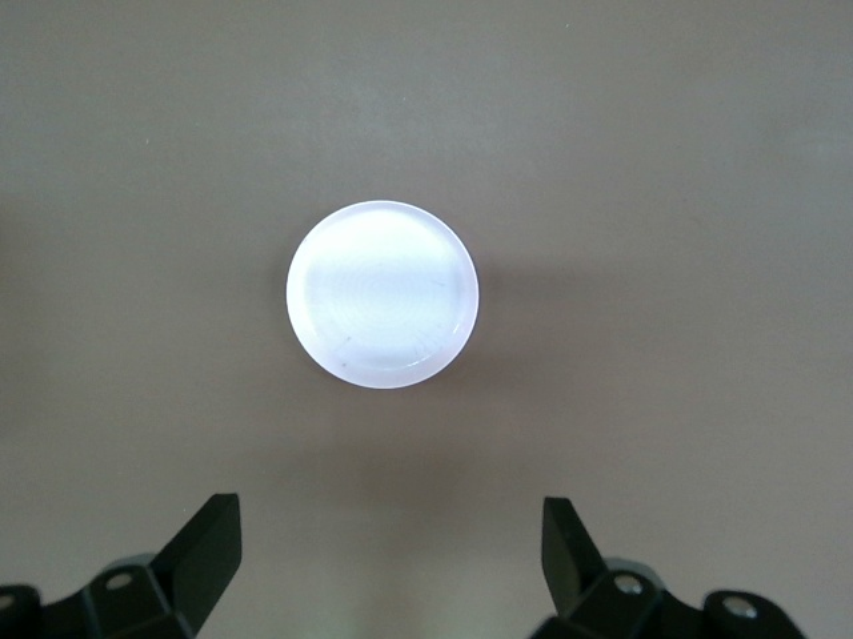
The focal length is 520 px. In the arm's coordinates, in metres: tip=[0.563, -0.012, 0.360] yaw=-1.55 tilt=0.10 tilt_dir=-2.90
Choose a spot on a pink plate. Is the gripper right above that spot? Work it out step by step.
Pink plate: pixel (383, 314)
Spot straight below the gripper: (406, 303)
Error right in the image ~ -0.024 m
Error up in the image ~ -0.011 m
Image right, in the arm's axes = (cos(yaw), sin(yaw)) = (cos(-1.55), sin(-1.55)) = (0.021, -1.000)
Image up, in the arm's axes = (-sin(yaw), cos(yaw)) = (1.000, 0.021)
Move = error right * image right + error up * image up = -0.024 * (0.021, -1.000) + (-0.011) * (1.000, 0.021) = (-0.012, 0.024) m
New position = tip + move = (0.563, -0.012) + (-0.012, 0.024) = (0.551, 0.012) m
Distance to move = sqrt((-0.012)**2 + 0.024**2) = 0.027 m
Lined up (within 0.02 m)? 0.027 >= 0.02, so no
